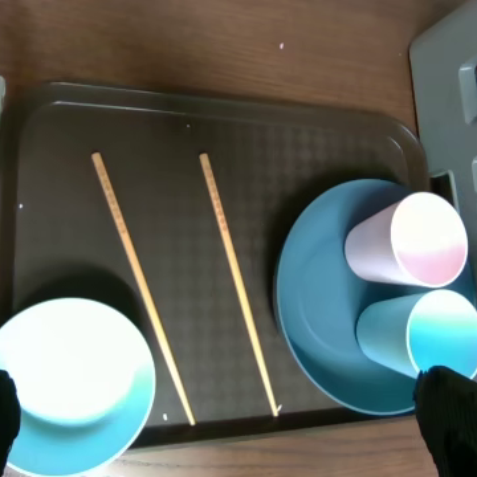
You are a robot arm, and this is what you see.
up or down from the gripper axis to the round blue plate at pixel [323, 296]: down
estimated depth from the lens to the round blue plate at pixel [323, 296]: 401 mm
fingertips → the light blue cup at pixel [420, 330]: 333 mm
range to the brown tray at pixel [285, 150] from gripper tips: 349 mm
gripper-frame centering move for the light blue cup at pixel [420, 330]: right: 179 mm / down: 162 mm
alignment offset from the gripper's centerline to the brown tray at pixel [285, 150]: right: 69 mm / down: 34 mm
